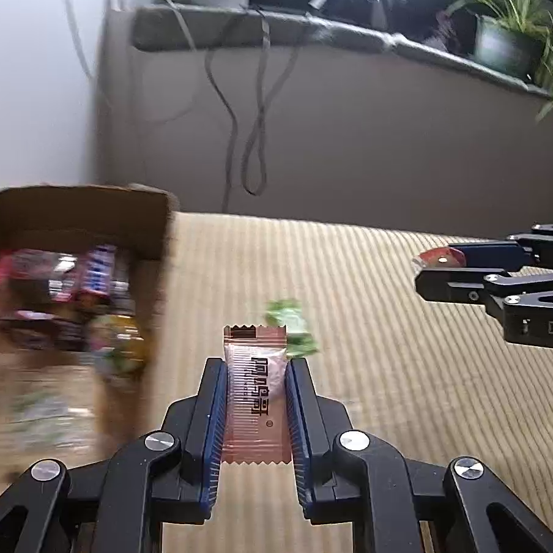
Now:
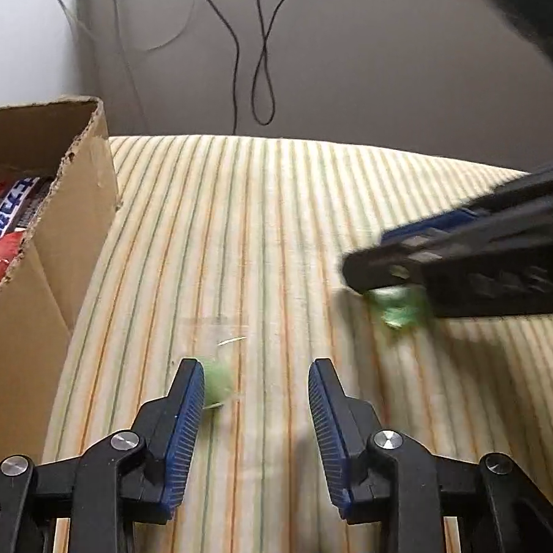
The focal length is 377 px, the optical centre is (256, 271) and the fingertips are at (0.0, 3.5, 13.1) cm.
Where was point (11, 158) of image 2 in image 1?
[85, 224]
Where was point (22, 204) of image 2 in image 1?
[113, 267]
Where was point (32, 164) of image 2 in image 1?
[103, 231]
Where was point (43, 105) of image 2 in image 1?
[124, 190]
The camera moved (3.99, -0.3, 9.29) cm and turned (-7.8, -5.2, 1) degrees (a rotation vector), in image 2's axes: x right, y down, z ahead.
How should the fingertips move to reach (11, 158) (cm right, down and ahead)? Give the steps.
Same point in image 1: (85, 224)
Lens distortion: too large to triangulate
Depth by eye ≈ 18.7 cm
Right of the camera ≈ -15.0 cm
Down from the camera ≈ -6.9 cm
Offset = (right, down, depth) - fingertips = (-15.0, -6.9, 18.7) - (0.0, 3.5, 13.1) = (-15.0, -10.4, 5.6) cm
Between the fingers? no
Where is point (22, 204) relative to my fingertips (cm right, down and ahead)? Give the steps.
Same point in image 1: (113, 267)
Lens distortion: too large to triangulate
Depth by eye ≈ 16.1 cm
Right of the camera ≈ -11.7 cm
Down from the camera ≈ -3.4 cm
Offset = (right, down, depth) - fingertips = (-11.7, -3.4, 16.1) - (0.0, 3.5, 13.1) = (-11.7, -6.9, 3.0) cm
Between the fingers? no
